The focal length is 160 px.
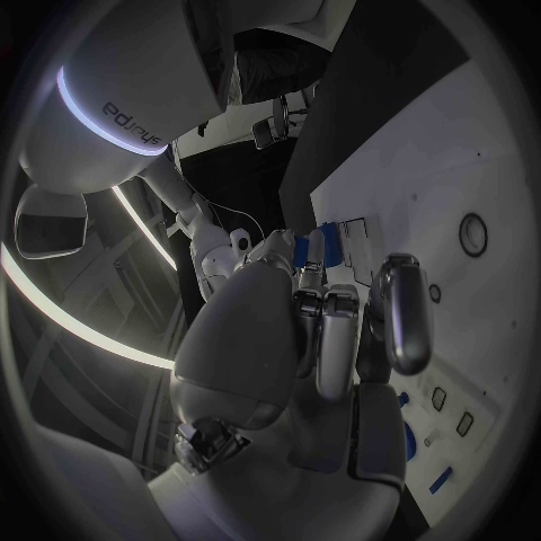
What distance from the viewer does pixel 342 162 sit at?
0.175m

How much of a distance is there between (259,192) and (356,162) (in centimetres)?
124.5

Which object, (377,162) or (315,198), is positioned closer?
(377,162)

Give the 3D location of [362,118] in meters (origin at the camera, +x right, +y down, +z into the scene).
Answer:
(0.094, -0.128, 0.112)

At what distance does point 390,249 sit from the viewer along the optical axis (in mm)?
131

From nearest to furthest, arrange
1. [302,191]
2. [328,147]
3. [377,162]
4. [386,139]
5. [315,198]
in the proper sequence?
[386,139] → [377,162] → [328,147] → [315,198] → [302,191]

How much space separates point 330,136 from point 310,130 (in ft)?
0.231

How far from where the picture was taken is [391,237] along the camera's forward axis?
12.6 centimetres

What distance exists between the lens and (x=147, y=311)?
211.9 centimetres

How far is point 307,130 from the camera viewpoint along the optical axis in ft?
0.785

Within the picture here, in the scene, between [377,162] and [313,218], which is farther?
[313,218]

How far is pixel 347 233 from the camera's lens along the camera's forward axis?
0.181 m

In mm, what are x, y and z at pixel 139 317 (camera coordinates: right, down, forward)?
(-2249, 623, 1924)

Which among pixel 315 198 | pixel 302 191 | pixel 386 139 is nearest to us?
pixel 386 139

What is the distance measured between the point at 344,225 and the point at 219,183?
1331 mm

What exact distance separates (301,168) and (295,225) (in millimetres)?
205

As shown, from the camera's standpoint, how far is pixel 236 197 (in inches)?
49.21

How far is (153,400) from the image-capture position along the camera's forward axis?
179.0 cm

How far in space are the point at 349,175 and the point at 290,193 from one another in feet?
1.094

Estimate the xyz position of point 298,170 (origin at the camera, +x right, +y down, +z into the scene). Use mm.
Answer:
(65, -206, 353)

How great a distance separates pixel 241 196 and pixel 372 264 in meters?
1.281

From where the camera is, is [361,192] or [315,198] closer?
[361,192]

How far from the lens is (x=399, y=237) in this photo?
11.5 centimetres
